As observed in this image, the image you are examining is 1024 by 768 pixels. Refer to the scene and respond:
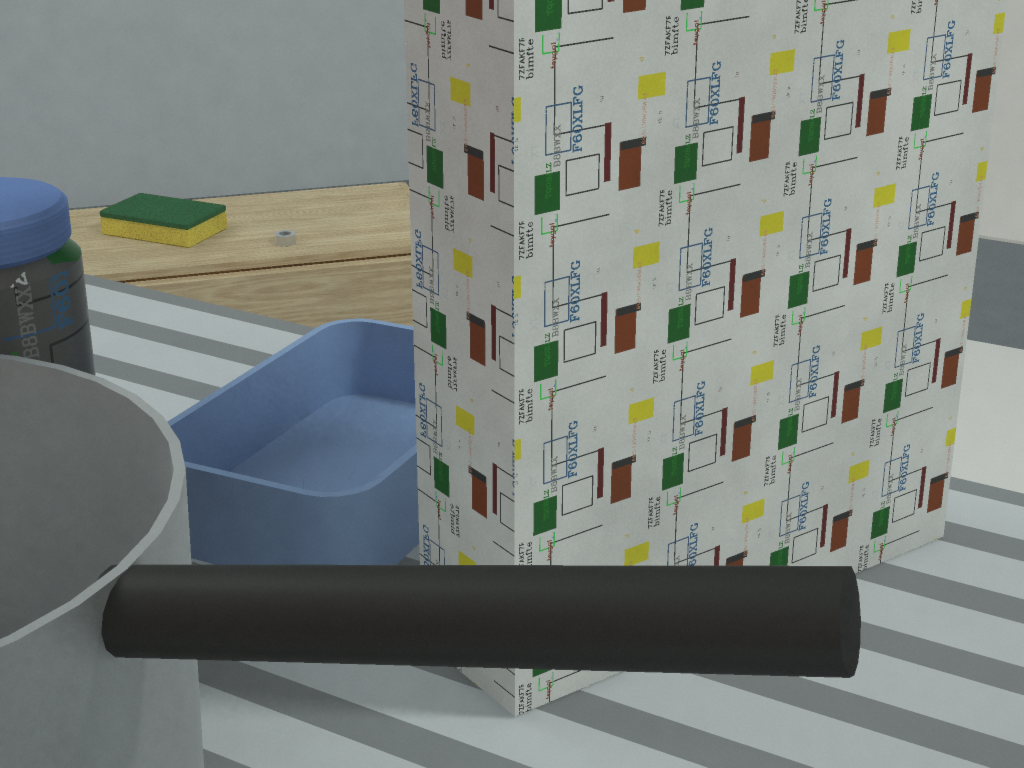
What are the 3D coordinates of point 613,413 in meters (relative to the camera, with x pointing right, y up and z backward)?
(0.031, -0.009, -0.502)

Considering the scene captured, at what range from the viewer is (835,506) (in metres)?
0.58

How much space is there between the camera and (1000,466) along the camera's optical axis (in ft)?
5.07

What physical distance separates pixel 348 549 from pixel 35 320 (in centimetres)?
13.9

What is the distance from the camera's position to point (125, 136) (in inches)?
148.54

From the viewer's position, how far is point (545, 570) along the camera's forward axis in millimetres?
341

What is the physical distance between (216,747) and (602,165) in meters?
0.21

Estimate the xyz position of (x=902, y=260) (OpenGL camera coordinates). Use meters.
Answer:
(0.133, 0.042, -0.559)

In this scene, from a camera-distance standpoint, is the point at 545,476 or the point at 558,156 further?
the point at 545,476

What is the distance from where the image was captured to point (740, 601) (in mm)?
319

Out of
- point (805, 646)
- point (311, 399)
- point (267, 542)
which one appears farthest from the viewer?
point (311, 399)

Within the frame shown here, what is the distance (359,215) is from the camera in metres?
1.67

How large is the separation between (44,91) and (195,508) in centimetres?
329.4

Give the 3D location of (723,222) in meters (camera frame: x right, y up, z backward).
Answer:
(0.065, 0.049, -0.502)

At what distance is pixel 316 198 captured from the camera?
67.92 inches

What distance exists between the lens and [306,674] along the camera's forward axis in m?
0.54

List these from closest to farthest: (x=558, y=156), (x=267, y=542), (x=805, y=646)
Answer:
(x=805, y=646) < (x=558, y=156) < (x=267, y=542)

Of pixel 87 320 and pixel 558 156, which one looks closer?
pixel 558 156

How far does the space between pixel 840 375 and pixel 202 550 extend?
0.24m

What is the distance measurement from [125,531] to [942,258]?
291 mm

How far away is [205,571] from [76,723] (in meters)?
0.05

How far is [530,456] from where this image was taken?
0.49m
